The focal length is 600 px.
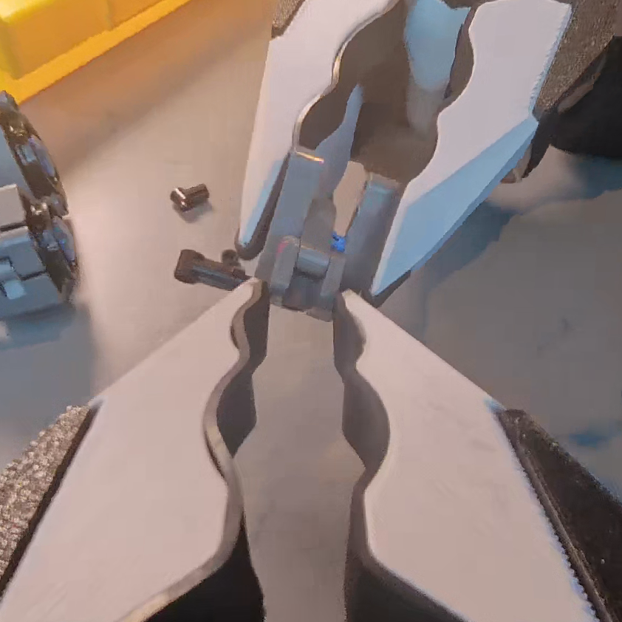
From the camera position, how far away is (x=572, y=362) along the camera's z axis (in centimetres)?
24.8

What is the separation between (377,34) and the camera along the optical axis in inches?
7.06

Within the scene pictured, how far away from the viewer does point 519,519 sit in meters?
0.075

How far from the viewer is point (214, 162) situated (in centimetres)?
29.5

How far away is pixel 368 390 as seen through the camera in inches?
3.96

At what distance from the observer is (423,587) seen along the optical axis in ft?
0.217

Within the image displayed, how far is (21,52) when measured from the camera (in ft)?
0.862

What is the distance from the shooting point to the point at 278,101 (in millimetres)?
164
